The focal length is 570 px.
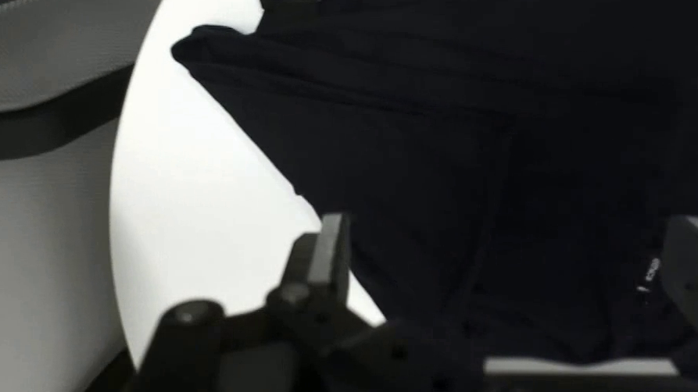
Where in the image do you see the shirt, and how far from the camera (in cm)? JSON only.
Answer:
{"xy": [560, 84], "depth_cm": 31.9}

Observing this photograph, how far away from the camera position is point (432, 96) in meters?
0.342

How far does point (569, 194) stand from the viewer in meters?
0.345

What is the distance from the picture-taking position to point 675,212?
33.1 centimetres

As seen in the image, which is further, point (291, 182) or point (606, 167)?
point (291, 182)

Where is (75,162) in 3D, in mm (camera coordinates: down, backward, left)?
(-27, -480, 218)

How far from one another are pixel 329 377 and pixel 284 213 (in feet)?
1.101

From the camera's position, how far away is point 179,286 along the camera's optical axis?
0.501 metres

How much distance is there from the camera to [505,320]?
405 mm

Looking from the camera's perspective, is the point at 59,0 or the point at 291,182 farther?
the point at 59,0

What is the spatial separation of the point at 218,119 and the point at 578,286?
10.74 inches

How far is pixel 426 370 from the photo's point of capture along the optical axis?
88 millimetres

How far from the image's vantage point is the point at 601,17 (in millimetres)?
300

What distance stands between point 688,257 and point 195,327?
0.396 feet

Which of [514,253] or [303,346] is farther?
[514,253]

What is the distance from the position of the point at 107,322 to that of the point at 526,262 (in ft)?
1.466

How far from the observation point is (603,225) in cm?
34.7

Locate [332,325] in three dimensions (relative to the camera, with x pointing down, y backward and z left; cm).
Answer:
(2.4, -10.7, 0.3)
